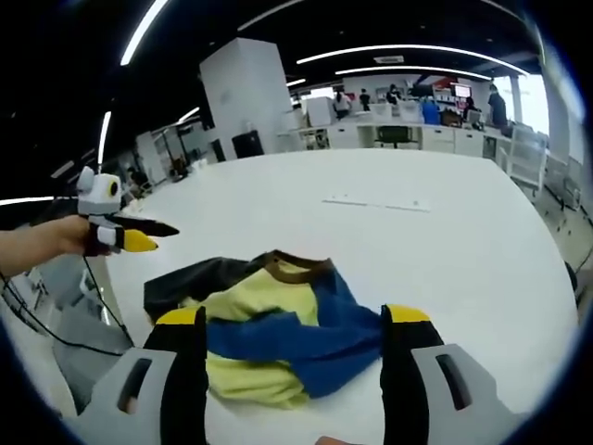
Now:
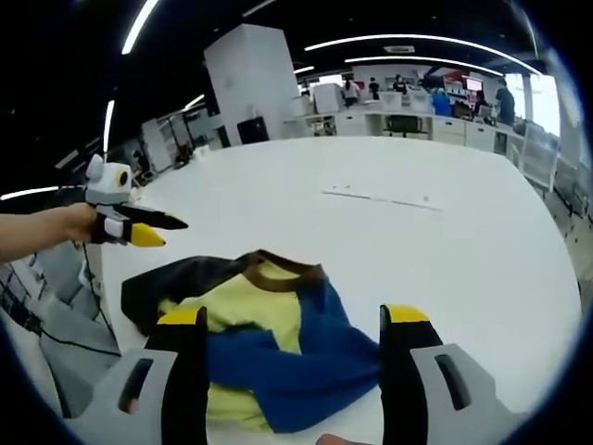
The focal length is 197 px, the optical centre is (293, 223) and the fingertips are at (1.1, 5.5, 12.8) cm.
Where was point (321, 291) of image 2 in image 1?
[332, 279]
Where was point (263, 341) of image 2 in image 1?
[289, 320]
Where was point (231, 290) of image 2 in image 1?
[256, 283]
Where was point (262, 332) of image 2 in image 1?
[288, 314]
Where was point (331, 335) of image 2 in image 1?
[344, 312]
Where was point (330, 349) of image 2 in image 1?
[344, 323]
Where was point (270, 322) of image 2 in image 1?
[293, 306]
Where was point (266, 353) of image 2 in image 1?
[293, 329]
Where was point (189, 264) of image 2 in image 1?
[211, 264]
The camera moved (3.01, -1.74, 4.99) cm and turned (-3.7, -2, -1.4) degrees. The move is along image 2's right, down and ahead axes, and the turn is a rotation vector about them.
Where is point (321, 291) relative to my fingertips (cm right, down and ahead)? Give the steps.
Same point in image 1: (332, 279)
Lens distortion: small
Without the rotation = (332, 279) rotated by (3.7, 2, 1.4) degrees = (337, 267)
Parallax in y = 267 - 291 = -24 px
Pixels from centre = 267 - 223 = 44 px
Depth = (focal length * move down - pixels from centre * move ahead) / parallax = (197 * (-1.74) - 44 * 4.99) / (-24) = (-342.78 - 219.56) / (-24) = -562.34 / (-24) = 23.4 cm
Right of the camera ~ 3.6 cm
Down from the camera ~ 8.6 cm
Offset = (right, down, depth) - fingertips = (3.6, 8.6, 23.4) - (1.1, 5.5, 12.8) = (2.5, 3.1, 10.6) cm
Is that point where the fingertips would close? no
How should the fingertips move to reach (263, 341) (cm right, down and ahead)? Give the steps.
Same point in image 1: (289, 320)
Lens distortion: too large to triangulate
Depth ~ 17.0 cm
Right of the camera ~ -2.9 cm
Down from the camera ~ 11.9 cm
Offset = (right, down, depth) - fingertips = (-2.9, 11.9, 17.0) - (1.1, 5.5, 12.8) = (-4.0, 6.4, 4.2) cm
Is that point where the fingertips would close? no
